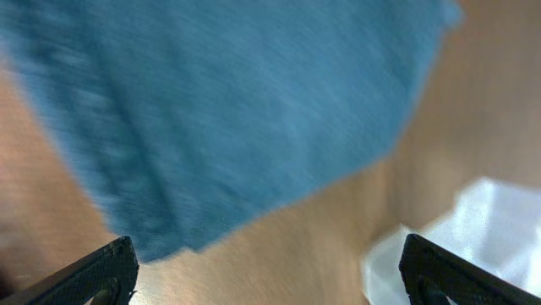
Depth to the point at (66, 136), please.
(a) 5.2 cm
(b) 11.5 cm

b

depth from camera for the point at (34, 124)
(a) 26.7 cm
(b) 14.8 cm
(c) 48.1 cm
(d) 8.2 cm

b

Which has the larger distance to the camera, the point at (445, 137) or the point at (307, 268)?
(a) the point at (445, 137)
(b) the point at (307, 268)

a

Who's closer to the camera, the point at (73, 288) or the point at (171, 55)?
(a) the point at (73, 288)
(b) the point at (171, 55)

a

the depth at the point at (139, 113)?
(a) 19.1 cm
(b) 5.1 cm
(c) 7.9 cm
(d) 12.3 cm

d

